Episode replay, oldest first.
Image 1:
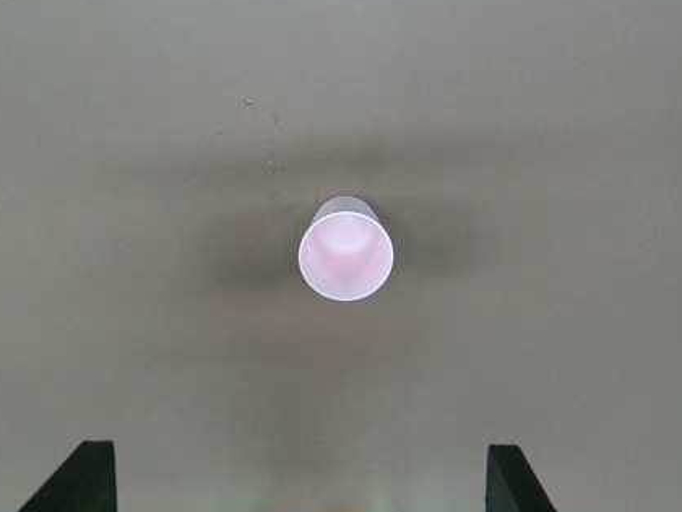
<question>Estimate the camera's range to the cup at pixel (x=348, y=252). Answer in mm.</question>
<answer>552 mm.</answer>
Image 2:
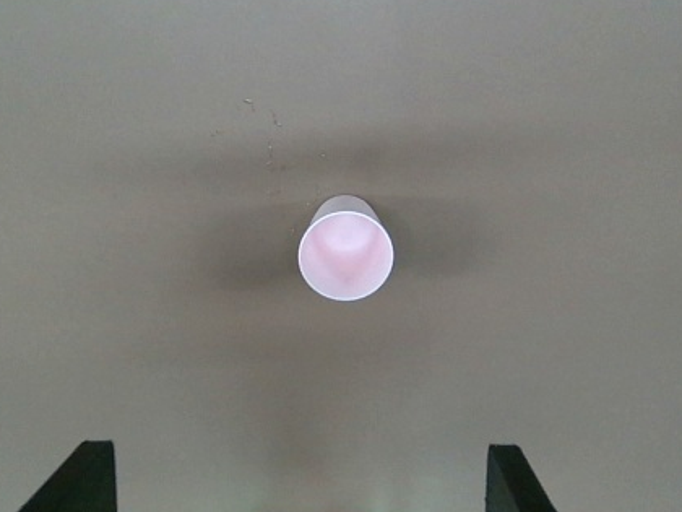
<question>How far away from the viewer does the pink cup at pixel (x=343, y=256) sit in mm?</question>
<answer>551 mm.</answer>
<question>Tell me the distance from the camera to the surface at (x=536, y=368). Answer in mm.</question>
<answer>642 mm.</answer>
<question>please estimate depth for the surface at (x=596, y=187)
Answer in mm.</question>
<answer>569 mm.</answer>
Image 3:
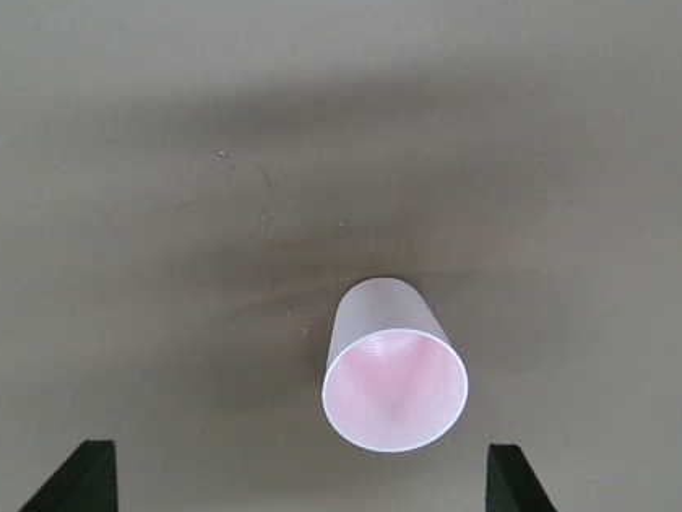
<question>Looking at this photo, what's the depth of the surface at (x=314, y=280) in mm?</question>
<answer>390 mm.</answer>
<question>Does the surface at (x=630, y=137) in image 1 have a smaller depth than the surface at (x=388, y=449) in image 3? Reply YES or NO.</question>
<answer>NO.</answer>
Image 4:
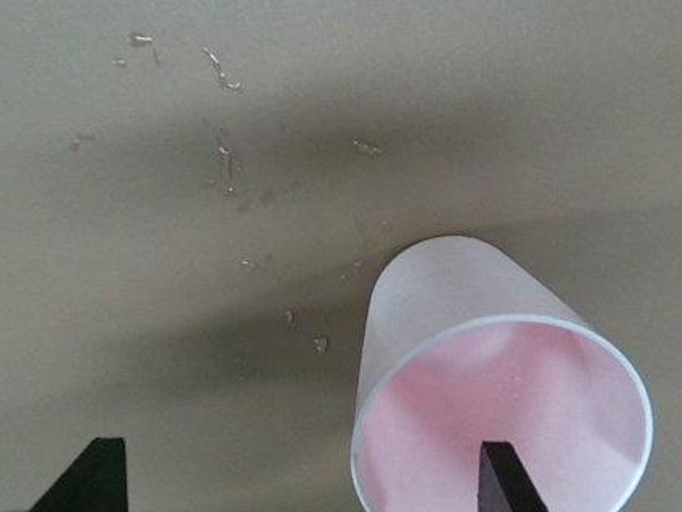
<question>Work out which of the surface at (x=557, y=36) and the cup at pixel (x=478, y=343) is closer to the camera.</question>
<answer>The surface at (x=557, y=36).</answer>
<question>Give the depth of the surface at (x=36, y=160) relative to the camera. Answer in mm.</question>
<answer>209 mm.</answer>
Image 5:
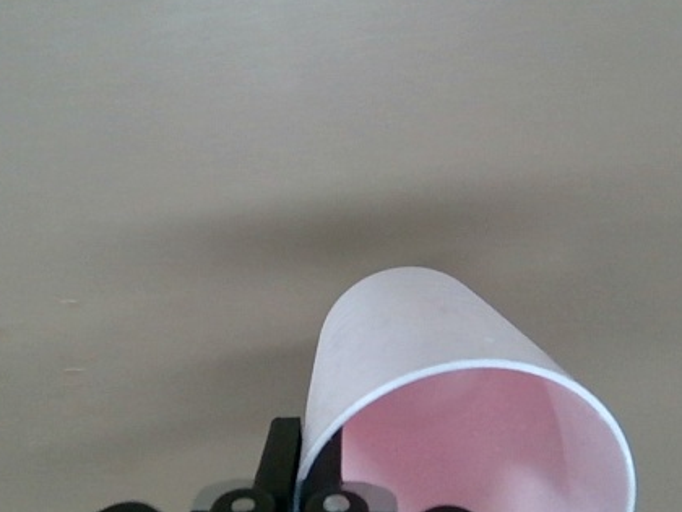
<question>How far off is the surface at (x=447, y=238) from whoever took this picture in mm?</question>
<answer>290 mm.</answer>
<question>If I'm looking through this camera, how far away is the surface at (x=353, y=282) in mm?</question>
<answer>294 mm.</answer>
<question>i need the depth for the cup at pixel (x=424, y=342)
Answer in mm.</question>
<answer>144 mm.</answer>
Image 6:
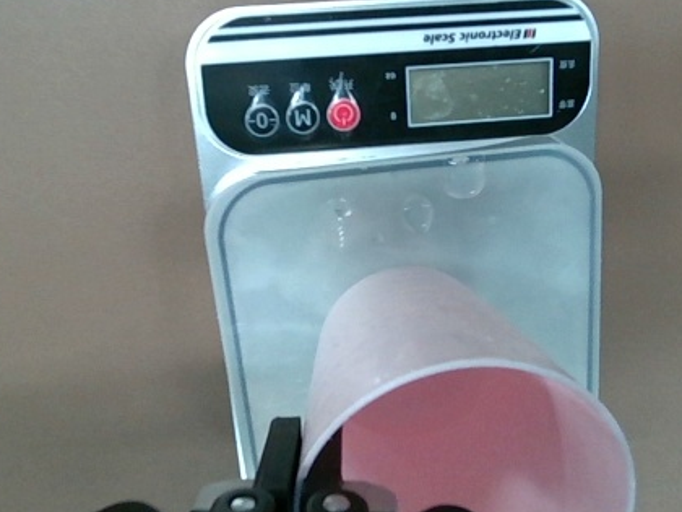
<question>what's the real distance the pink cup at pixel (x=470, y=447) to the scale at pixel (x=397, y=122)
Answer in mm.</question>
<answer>107 mm.</answer>
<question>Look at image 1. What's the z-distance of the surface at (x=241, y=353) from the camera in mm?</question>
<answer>632 mm.</answer>
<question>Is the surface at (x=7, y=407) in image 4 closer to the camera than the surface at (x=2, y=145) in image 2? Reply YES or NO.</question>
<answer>YES.</answer>
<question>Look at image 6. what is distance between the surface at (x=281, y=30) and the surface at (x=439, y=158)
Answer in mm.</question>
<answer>68 mm.</answer>
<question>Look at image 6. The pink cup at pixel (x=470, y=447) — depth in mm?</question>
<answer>197 mm.</answer>
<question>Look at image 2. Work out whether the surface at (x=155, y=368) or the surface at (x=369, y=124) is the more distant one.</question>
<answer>The surface at (x=155, y=368).</answer>
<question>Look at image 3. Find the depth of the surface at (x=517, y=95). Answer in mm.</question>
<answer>348 mm.</answer>
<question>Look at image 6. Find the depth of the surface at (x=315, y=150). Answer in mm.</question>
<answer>213 mm.</answer>
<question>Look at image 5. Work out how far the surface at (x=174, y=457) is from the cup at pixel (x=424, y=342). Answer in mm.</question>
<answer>215 mm.</answer>
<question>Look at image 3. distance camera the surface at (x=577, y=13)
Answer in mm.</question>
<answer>331 mm.</answer>
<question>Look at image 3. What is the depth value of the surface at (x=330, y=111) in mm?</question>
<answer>347 mm.</answer>
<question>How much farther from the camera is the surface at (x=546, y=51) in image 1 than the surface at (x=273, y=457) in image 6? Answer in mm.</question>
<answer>382 mm.</answer>
